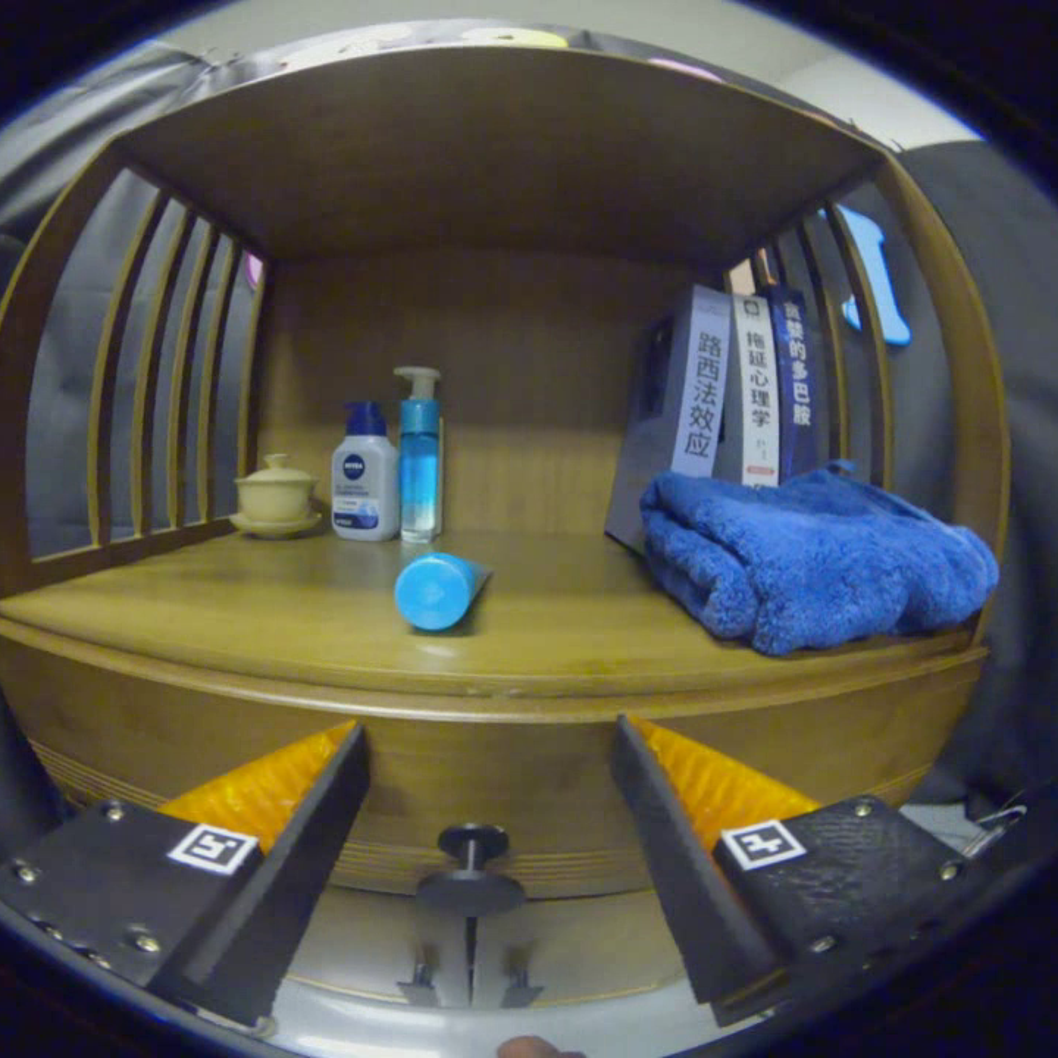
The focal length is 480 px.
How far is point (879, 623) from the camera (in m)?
0.155
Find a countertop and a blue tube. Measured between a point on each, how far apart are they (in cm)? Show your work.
Countertop: at (250, 617), depth ≈ 20.0 cm
Blue tube: at (440, 588), depth ≈ 19.6 cm
Offset across the image ≈ 9.2 cm
Depth offset = 20.0 - 19.6 = 0.4 cm
Total distance = sqrt(offset across the image^2 + depth offset^2) = sqrt(9.2^2 + 0.4^2) = 9.2 cm
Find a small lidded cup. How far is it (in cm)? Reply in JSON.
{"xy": [276, 495], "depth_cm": 40.3}
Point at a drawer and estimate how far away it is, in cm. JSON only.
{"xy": [487, 808], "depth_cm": 15.0}
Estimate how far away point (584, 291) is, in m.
0.470
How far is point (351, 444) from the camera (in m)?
0.411
